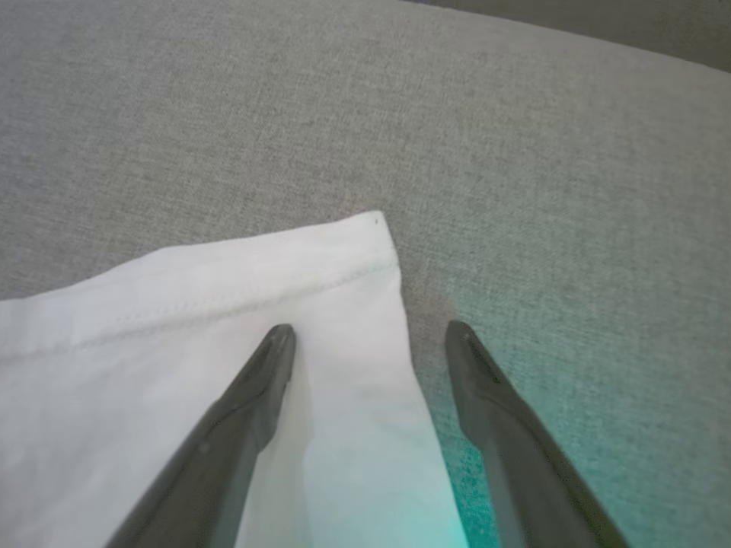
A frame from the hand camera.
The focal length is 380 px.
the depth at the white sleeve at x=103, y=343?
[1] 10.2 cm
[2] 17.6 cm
1
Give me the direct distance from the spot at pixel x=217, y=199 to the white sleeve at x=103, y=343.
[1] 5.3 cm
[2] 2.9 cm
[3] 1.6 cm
1
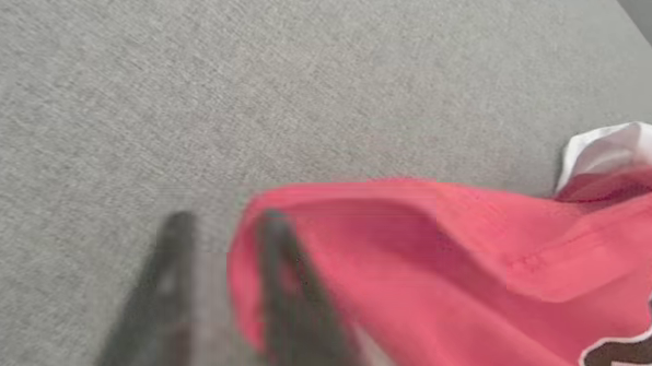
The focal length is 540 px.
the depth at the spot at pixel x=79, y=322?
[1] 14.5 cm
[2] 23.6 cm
1
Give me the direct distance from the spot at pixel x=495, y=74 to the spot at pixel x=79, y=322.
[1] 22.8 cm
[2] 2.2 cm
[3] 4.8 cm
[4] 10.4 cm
1
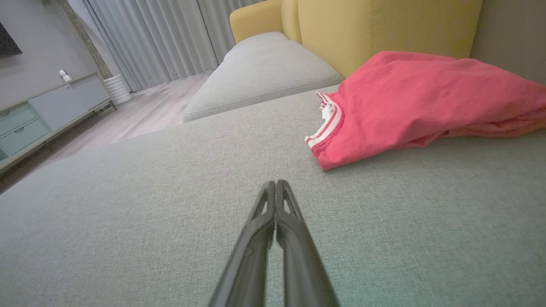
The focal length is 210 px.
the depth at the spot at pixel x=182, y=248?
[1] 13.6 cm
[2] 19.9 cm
2
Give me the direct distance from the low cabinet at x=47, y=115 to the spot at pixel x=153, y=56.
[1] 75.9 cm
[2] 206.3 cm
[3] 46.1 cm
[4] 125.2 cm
2
